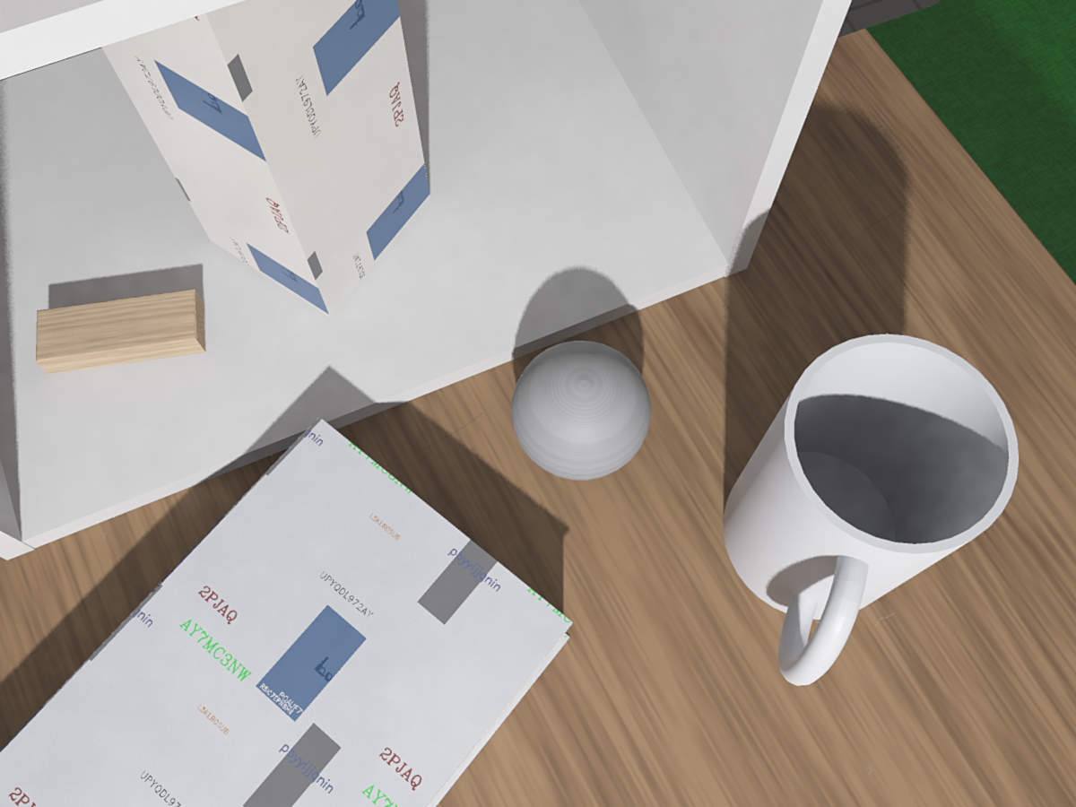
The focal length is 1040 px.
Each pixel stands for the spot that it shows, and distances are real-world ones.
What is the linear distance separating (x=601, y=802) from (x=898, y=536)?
160mm

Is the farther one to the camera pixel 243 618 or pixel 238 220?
pixel 238 220

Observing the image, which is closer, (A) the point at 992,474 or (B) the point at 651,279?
(A) the point at 992,474

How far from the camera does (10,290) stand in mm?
461

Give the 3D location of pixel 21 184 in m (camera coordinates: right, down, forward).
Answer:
(-0.239, -0.101, 0.481)

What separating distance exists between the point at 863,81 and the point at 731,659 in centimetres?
29.6

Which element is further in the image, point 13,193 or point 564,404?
point 13,193

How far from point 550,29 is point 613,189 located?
9.7 centimetres

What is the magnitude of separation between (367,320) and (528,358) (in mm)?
73

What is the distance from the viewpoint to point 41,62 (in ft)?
0.717

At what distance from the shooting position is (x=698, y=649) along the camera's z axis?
16.39 inches

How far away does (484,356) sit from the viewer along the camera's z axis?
0.450 metres

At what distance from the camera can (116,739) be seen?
1.212 feet

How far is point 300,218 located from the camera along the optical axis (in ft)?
1.271

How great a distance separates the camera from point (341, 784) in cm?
36.4

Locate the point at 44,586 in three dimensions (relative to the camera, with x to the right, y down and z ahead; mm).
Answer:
(-202, 75, 424)

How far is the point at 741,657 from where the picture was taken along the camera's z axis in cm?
41.5
